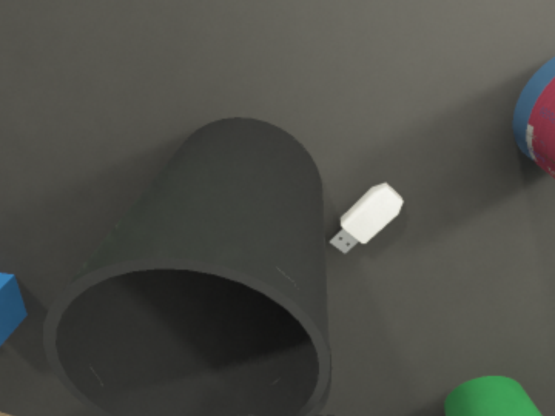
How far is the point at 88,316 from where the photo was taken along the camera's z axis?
0.409 ft

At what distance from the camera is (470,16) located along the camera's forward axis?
0.163 meters

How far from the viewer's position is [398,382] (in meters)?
0.266

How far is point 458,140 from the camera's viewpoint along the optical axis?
0.185 m

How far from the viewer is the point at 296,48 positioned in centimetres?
17.6

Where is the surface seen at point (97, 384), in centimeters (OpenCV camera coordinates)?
(-5.4, 5.5, 12.2)

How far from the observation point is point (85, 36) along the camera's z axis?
0.184 m

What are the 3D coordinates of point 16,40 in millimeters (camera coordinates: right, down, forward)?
(-101, -63, 187)

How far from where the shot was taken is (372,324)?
242 mm

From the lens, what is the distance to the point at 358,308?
0.777ft

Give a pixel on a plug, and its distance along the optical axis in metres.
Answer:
(367,218), 0.196 metres
